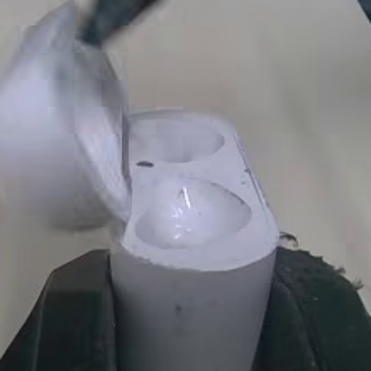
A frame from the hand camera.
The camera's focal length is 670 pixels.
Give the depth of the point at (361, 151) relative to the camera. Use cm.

29.8 cm

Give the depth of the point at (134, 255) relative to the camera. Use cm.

7.6 cm

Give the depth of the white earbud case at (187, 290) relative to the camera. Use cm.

7.5 cm

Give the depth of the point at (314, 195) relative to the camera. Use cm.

26.9 cm

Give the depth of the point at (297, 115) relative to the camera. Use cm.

32.7 cm

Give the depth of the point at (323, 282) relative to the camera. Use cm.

8.1 cm

